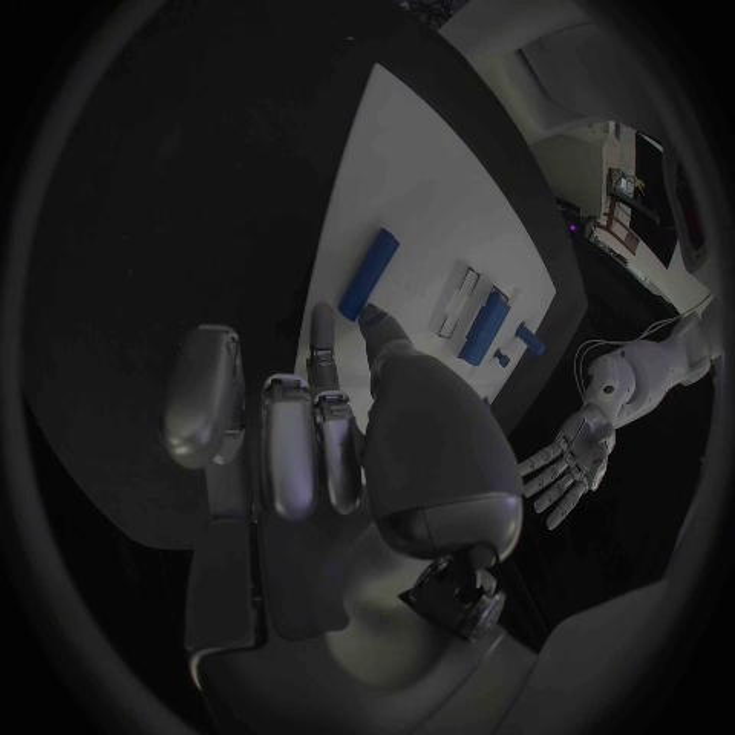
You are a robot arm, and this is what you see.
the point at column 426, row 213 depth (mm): 131
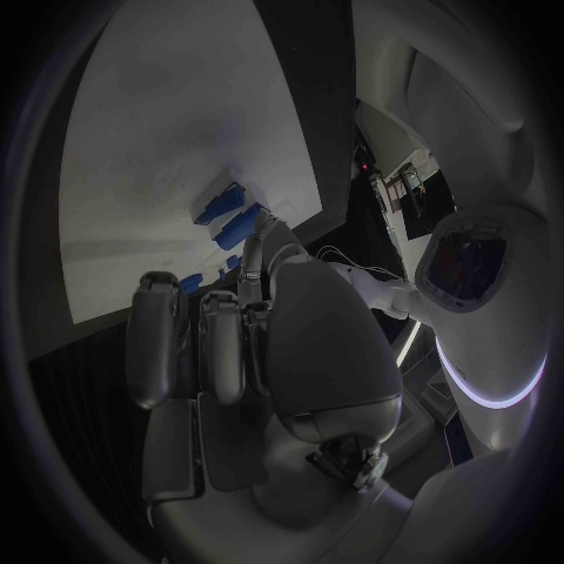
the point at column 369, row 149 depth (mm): 1028
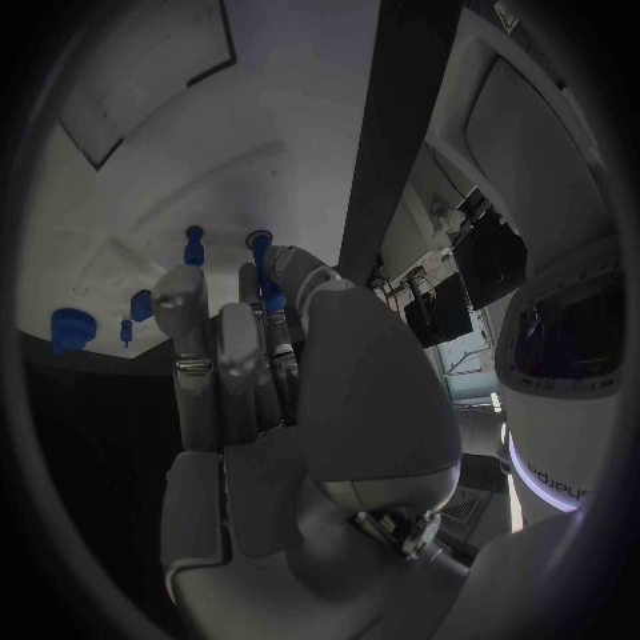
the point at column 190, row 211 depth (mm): 85
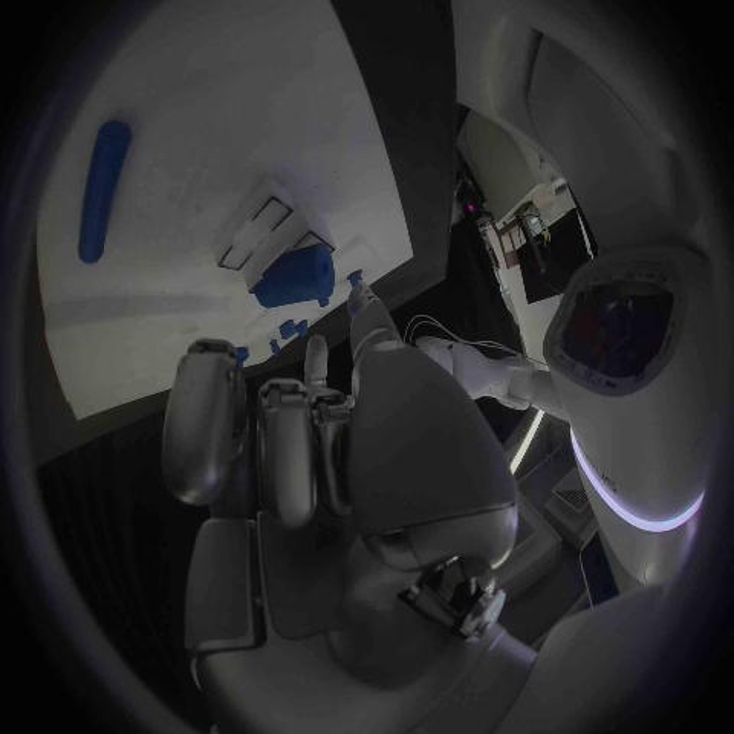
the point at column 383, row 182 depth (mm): 150
